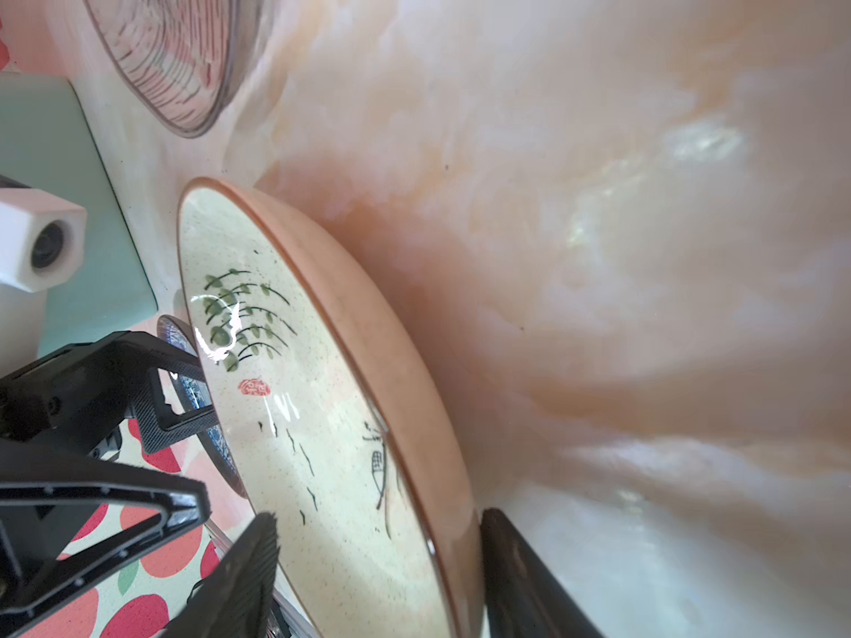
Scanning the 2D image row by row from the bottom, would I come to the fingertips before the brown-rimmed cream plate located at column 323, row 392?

yes

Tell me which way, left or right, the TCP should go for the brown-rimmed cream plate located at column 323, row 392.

left

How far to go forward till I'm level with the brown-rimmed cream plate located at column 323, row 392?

2.8 in

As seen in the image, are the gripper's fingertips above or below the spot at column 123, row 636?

above

